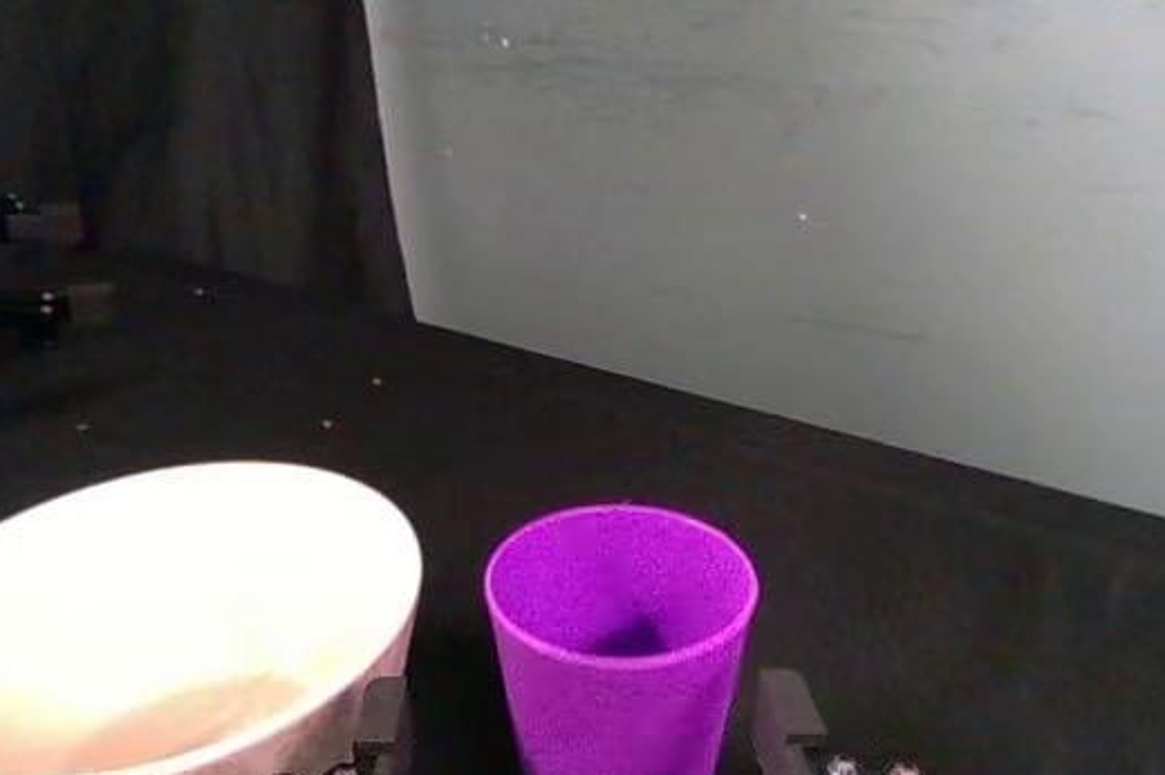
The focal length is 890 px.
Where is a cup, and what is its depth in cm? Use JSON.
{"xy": [621, 605], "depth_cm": 24.7}
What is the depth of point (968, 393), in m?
0.707
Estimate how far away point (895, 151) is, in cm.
68.0
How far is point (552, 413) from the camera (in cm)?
48.5
